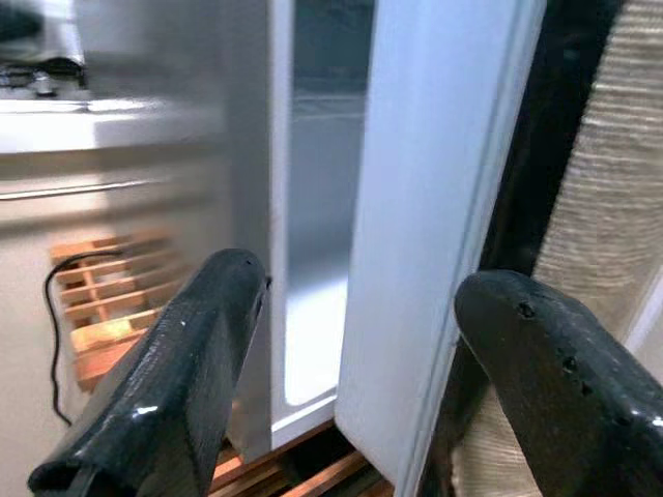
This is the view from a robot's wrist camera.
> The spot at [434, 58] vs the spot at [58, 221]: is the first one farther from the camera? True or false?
False.
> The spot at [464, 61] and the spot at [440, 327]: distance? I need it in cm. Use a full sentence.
The distance of the spot at [464, 61] from the spot at [440, 327] is about 9.0 centimeters.
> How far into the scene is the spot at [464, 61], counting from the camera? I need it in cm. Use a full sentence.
The spot at [464, 61] is at a depth of 12.3 centimeters.
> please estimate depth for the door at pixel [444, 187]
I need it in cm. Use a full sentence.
Along the camera's viewing axis, the door at pixel [444, 187] is 13.6 centimeters out.
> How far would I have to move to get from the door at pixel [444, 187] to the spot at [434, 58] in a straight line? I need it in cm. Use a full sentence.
The direct distance between the door at pixel [444, 187] and the spot at [434, 58] works out to 4.2 centimeters.
